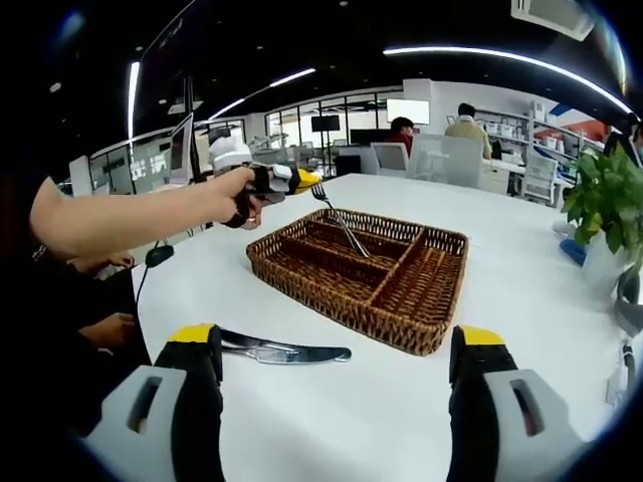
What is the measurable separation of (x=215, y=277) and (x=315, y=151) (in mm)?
5337

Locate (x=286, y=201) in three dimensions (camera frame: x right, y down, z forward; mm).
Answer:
(-178, -124, 798)

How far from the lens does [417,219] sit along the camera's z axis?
1.844 ft

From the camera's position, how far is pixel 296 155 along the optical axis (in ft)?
17.45

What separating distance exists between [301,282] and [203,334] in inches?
8.10

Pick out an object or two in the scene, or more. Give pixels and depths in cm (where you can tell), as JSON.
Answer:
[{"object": "white table", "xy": [522, 270]}, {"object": "potted plant", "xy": [603, 202]}, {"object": "knife", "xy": [281, 352], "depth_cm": 22.2}, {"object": "fork", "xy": [336, 216]}, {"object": "wicker tray", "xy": [402, 302], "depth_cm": 28.5}]

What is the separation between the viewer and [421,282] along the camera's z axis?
1.043ft

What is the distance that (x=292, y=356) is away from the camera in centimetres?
21.7

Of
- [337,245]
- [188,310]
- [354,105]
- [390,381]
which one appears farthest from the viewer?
[354,105]

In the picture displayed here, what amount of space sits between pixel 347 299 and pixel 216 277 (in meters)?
0.28

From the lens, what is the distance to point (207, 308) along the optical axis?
290mm

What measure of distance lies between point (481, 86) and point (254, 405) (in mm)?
5295

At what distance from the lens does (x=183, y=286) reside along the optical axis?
341mm

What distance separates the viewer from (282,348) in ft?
0.75

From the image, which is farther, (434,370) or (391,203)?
(391,203)

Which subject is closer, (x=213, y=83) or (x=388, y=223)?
(x=388, y=223)

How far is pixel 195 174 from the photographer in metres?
0.71

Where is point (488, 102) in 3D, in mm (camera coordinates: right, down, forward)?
(3185, -2675, 2825)
